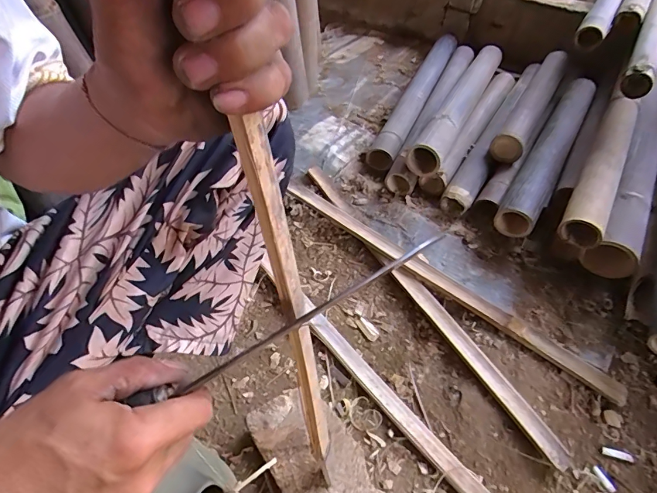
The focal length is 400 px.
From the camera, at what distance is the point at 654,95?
89.4cm

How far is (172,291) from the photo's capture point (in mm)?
440

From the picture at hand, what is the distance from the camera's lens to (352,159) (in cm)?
90.5

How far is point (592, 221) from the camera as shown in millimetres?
586

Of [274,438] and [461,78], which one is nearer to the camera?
[274,438]

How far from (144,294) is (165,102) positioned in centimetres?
26.0

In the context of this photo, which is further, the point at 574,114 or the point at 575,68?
the point at 575,68

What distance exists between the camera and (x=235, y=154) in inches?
15.96

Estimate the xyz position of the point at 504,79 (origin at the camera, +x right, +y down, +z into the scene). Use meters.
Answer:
(0.472, -0.448, 1.081)

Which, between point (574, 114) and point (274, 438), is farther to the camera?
point (574, 114)

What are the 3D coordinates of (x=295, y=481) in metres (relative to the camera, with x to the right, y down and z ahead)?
(-0.039, 0.274, 0.470)

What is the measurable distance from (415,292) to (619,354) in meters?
0.320

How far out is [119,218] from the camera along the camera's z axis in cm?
39.3

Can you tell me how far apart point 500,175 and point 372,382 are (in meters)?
0.485

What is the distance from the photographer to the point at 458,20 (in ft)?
3.742

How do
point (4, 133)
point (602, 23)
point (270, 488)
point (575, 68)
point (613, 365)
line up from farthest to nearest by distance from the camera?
point (575, 68) > point (602, 23) > point (613, 365) > point (270, 488) > point (4, 133)

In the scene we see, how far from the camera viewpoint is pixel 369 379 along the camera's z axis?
0.586 metres

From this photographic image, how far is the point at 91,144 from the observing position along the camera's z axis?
0.890ft

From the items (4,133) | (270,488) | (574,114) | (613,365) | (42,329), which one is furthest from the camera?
(574,114)

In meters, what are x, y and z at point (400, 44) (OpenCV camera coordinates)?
(0.221, -0.620, 1.240)

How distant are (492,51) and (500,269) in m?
0.685

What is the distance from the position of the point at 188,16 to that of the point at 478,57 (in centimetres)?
111.6

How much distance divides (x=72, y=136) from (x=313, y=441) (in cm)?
33.0
